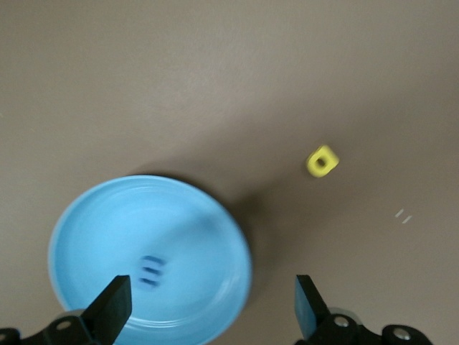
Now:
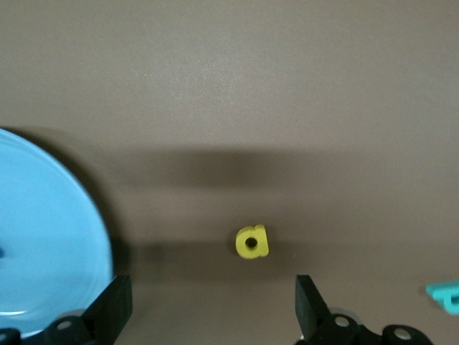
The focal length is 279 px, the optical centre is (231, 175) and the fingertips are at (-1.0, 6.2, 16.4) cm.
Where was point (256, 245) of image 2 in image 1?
[326, 162]
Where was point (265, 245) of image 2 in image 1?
[333, 157]
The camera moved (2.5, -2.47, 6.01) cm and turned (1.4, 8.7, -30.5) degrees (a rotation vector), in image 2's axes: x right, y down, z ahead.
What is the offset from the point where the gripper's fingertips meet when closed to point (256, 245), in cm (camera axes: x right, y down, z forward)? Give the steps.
Match in image 1: (326, 162)
Lens distortion: small
Without the rotation = (326, 162) rotated by (-1.4, -8.7, 30.5) degrees = (275, 206)
Shift in y = 206 - 245 = -39 px
Pixels from centre = 206 - 175 = 31 px
Depth = (focal length * move down - pixels from centre * move ahead) / shift = (279 * (-2.47) - 31 * 6.01) / (-39) = (-689.13 - 186.31) / (-39) = -875.44 / (-39) = 22.4 cm
Right of the camera = (x - centre x) * depth / focal length = (256 - 231) * 22.4 / 279 = 2.0 cm
Down from the camera = (y - centre y) * depth / focal length = (245 - 175) * 22.4 / 279 = 5.6 cm
From the fingertips = (right, down, depth) - fingertips = (2.0, 5.6, 22.4) - (-1.0, 6.2, 16.4) = (3.0, -0.6, 6.0) cm
Would closing now pinch that exact spot? no
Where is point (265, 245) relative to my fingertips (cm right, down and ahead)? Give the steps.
Match in image 1: (333, 157)
Lens distortion: small
Without the rotation = (333, 157) rotated by (-1.4, -8.7, 30.5) degrees = (283, 205)
Shift in y = 205 - 245 = -40 px
Pixels from centre = 205 - 175 = 30 px
Depth = (focal length * move down - pixels from centre * move ahead) / shift = (279 * (-2.47) - 30 * 6.01) / (-40) = (-689.13 - 180.3) / (-40) = -869.43 / (-40) = 21.7 cm
Right of the camera = (x - centre x) * depth / focal length = (265 - 231) * 21.7 / 279 = 2.6 cm
Down from the camera = (y - centre y) * depth / focal length = (245 - 175) * 21.7 / 279 = 5.4 cm
From the fingertips = (right, down, depth) - fingertips = (2.6, 5.4, 21.7) - (-1.0, 6.2, 16.4) = (3.6, -0.8, 5.3) cm
Would closing now pinch that exact spot? no
